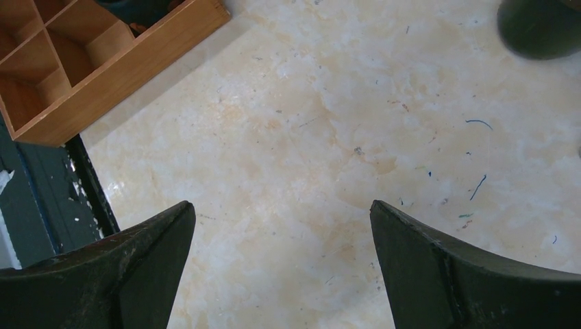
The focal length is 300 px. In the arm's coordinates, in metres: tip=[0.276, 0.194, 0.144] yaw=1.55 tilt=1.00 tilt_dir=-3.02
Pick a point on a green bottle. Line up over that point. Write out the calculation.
Green bottle: at (539, 23)
Going straight down, the gripper lands at: (316, 205)
Gap right in the image ≈ 0.164 m
Gap up in the image ≈ 0.127 m
Image right, in the arm's axes = (cos(yaw), sin(yaw)) = (cos(1.55), sin(1.55)) = (0.021, 1.000)
Image up, in the arm's axes = (-sin(yaw), cos(yaw)) = (-1.000, 0.021)
Move = gap right × image right + gap up × image up = 0.164 × (0.021, 1.000) + 0.127 × (-1.000, 0.021) = (-0.124, 0.167) m
Goal = tip + move = (0.276, 0.194) + (-0.124, 0.167) = (0.152, 0.361) m
Length of the move = √((-0.124)² + 0.167²) = 0.208 m
Lined up before moving (within 0.02 m)? 0.208 ≥ 0.02, so no
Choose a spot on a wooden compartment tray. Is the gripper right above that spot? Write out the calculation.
Wooden compartment tray: at (77, 63)
Going straight down, the gripper lands at: (316, 205)
Gap right in the image ≈ -0.260 m
Gap up in the image ≈ 0.154 m
Image right, in the arm's axes = (cos(yaw), sin(yaw)) = (cos(1.55), sin(1.55)) = (0.021, 1.000)
Image up, in the arm's axes = (-sin(yaw), cos(yaw)) = (-1.000, 0.021)
Move = gap right × image right + gap up × image up = -0.260 × (0.021, 1.000) + 0.154 × (-1.000, 0.021) = (-0.159, -0.257) m
Goal = tip + move = (0.276, 0.194) + (-0.159, -0.257) = (0.117, -0.063) m
Length of the move = √((-0.159)² + (-0.257)²) = 0.302 m
Lined up (within 0.02 m)? 0.302 ≥ 0.02, so no
